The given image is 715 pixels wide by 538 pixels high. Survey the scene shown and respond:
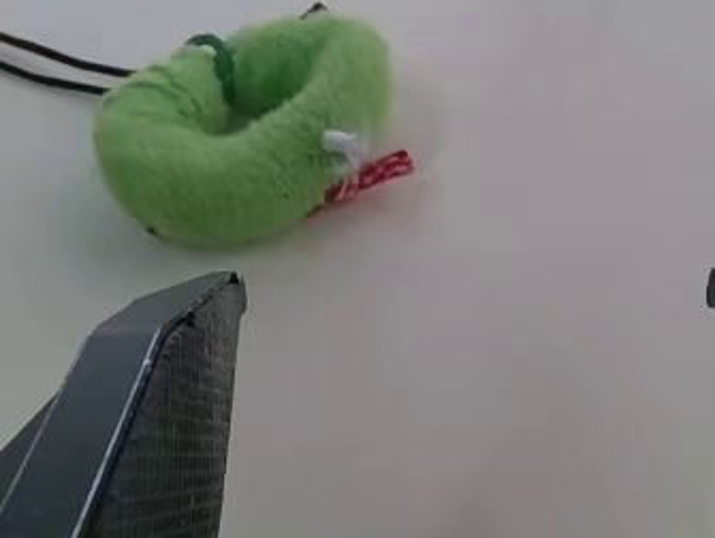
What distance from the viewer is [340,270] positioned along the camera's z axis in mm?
176

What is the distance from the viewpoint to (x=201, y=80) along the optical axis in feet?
0.657

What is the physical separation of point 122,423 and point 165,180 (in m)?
0.118

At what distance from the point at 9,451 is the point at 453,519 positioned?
0.231ft

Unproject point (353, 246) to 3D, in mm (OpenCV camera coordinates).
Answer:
(-1, -5, 181)

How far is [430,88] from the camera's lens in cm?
21.9

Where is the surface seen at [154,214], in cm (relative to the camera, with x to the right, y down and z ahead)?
(-4.3, -1.2, 18.2)

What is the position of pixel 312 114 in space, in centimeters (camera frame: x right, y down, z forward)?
(-0.9, -3.4, 18.5)

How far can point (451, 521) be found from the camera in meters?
0.121

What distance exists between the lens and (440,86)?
0.220m

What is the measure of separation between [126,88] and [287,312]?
6.8 centimetres

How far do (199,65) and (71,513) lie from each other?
15.7 cm

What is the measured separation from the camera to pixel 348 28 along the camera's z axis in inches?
7.81

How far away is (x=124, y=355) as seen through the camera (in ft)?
0.248

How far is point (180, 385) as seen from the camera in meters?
0.079

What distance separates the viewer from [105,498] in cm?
6.2
